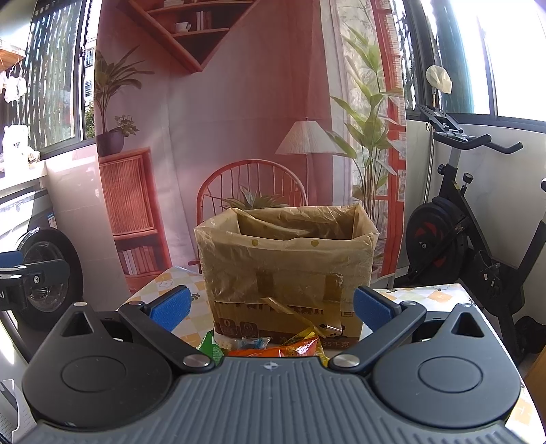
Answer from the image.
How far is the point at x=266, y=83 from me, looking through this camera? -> 77 centimetres from the camera.
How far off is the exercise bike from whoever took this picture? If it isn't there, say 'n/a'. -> That's 91 centimetres.
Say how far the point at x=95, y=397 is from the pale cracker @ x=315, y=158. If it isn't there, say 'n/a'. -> n/a
